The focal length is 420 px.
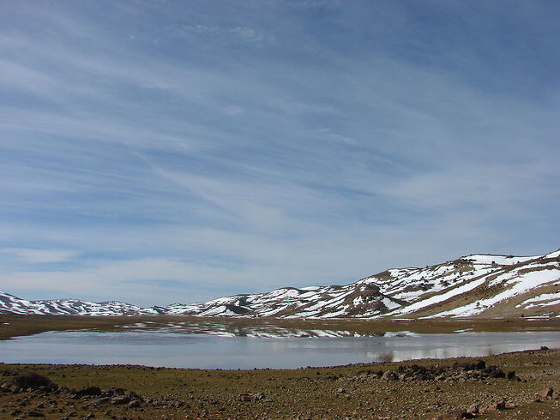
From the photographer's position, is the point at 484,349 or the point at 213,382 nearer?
the point at 213,382

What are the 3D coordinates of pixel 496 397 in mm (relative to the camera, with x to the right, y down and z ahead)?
(11323, 9851, 22194)

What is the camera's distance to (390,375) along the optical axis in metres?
31.2

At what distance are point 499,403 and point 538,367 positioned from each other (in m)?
22.3

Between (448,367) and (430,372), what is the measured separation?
269 cm

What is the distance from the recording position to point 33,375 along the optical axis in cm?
2576

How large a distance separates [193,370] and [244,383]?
10.3 m

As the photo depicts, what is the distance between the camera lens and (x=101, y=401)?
2183 centimetres

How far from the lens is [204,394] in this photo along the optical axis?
89.0 feet

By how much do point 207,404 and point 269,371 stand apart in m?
16.7

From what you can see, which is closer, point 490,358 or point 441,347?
point 490,358

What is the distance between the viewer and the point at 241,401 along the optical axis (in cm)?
2423

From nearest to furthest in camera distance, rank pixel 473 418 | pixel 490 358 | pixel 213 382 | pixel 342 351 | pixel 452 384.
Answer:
1. pixel 473 418
2. pixel 452 384
3. pixel 213 382
4. pixel 490 358
5. pixel 342 351

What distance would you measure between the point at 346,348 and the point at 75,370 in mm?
43807

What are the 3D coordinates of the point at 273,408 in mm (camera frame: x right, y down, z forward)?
(-315, 10435, 22183)

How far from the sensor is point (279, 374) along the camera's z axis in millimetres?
37319

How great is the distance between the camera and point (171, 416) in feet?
65.0

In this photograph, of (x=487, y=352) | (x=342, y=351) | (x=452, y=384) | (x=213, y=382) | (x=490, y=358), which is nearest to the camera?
(x=452, y=384)

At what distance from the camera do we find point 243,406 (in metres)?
22.7

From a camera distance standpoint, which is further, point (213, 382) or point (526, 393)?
point (213, 382)

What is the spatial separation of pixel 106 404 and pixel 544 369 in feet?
107

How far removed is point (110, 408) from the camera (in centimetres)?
2089

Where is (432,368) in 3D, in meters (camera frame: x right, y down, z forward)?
(11.96, 12.44, 33.17)
